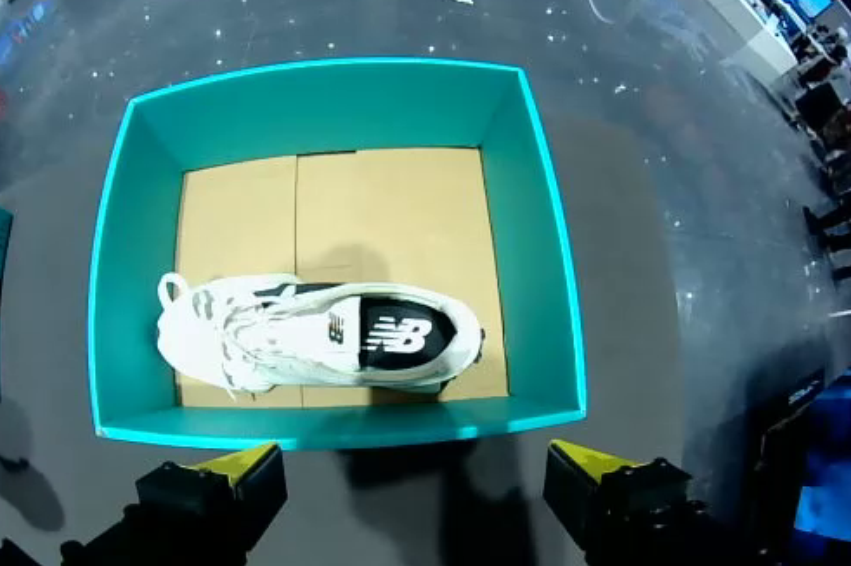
Does moving the teal shoebox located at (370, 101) rightward, as the camera sees it, eat into the gap between it and the shoe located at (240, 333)? no
Suppose the shoe moved straight down the image without any sideways drift. Would it end up in the left half of the frame? yes
If this photo were turned upside down, which would then appear lower in it: the shoe or the teal shoebox? the teal shoebox
